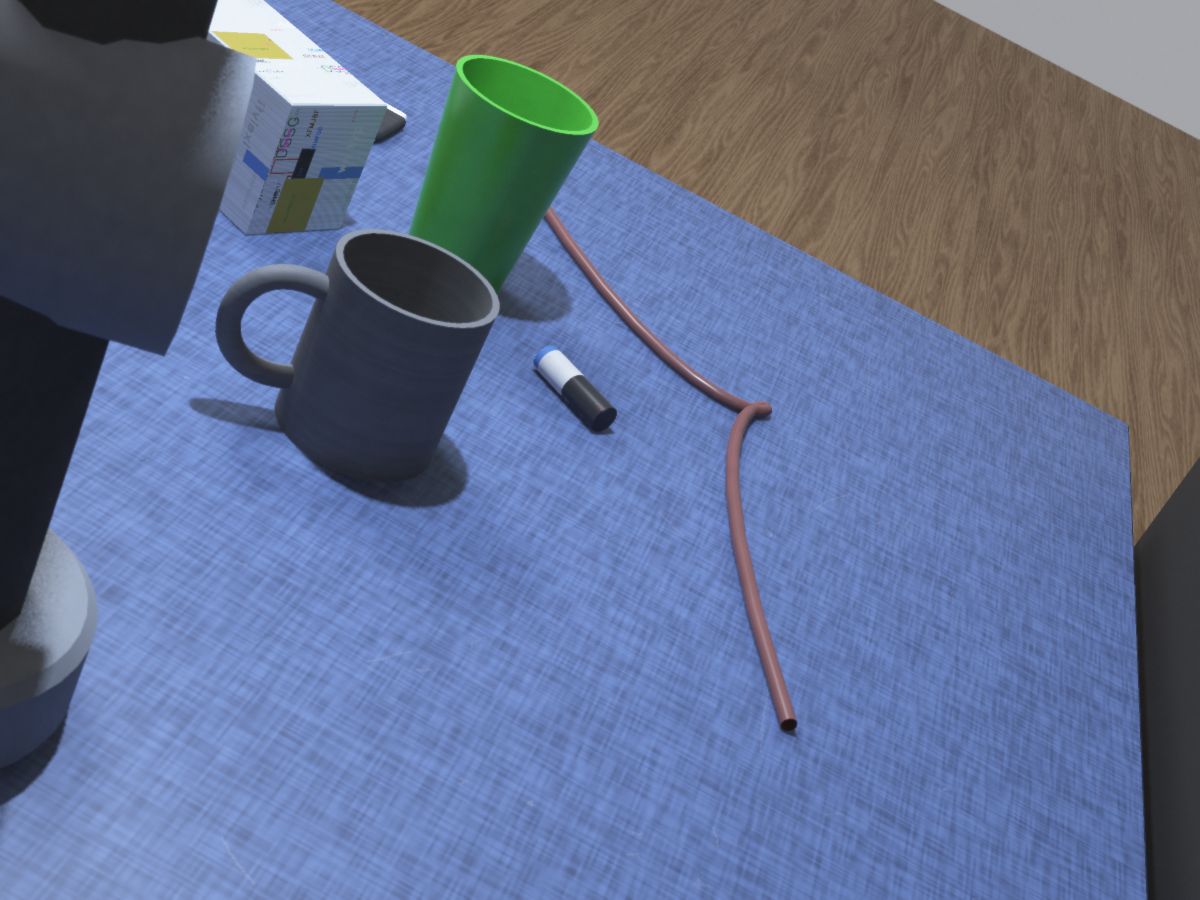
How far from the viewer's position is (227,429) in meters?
0.683

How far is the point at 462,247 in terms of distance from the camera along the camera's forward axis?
83.3 centimetres

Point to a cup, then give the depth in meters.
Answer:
(498, 162), 0.804 meters

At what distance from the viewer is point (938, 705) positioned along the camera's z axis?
2.419ft

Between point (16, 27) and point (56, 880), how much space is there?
0.757ft

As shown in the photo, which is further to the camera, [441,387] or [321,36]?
[321,36]

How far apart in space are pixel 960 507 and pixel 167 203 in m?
0.588

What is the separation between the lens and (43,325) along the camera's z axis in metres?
0.425

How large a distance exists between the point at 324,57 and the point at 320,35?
236 mm

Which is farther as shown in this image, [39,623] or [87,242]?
[39,623]

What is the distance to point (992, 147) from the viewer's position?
3.994 metres

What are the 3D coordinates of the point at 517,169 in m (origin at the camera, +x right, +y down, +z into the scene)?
(-0.039, -0.132, 0.807)

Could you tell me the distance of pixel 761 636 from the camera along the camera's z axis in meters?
0.712

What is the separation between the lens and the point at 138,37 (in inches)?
16.11

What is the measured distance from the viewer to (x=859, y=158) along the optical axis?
3487mm

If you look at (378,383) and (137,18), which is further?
(378,383)

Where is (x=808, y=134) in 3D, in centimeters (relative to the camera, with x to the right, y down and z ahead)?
(42.2, -63.9, 347.5)

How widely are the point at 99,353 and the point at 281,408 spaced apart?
0.815ft
